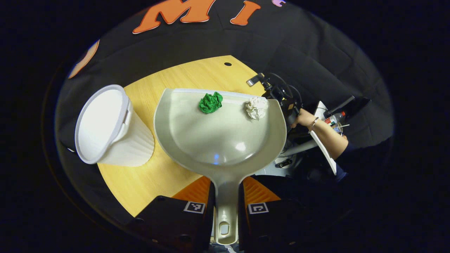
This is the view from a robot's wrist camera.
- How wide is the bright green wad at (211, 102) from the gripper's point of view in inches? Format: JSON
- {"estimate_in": 1.5}
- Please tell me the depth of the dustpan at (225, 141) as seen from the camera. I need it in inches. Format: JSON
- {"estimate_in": 6.1}
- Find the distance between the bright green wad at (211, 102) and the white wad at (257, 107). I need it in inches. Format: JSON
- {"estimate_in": 2.7}
